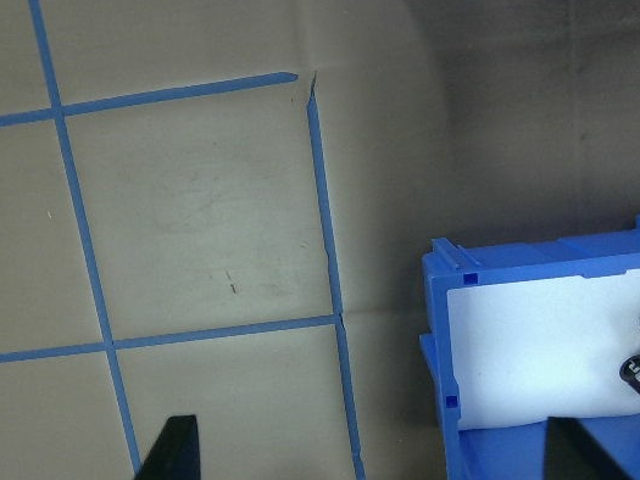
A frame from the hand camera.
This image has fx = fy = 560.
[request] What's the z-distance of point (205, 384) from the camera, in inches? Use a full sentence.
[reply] Point (205, 384) lies at roughly 23.0in from the camera.
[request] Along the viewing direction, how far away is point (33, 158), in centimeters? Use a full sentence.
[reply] The distance from the camera to point (33, 158) is 54.4cm.
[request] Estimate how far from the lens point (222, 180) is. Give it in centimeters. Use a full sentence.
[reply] From the lens, point (222, 180) is about 54.0cm away.
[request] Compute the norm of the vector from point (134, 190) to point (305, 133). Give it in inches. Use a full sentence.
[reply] The direct distance between point (134, 190) and point (305, 133) works out to 6.9in.
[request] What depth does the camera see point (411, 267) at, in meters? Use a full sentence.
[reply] The depth of point (411, 267) is 0.549m.
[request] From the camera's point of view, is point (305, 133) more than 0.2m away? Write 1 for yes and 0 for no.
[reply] 1
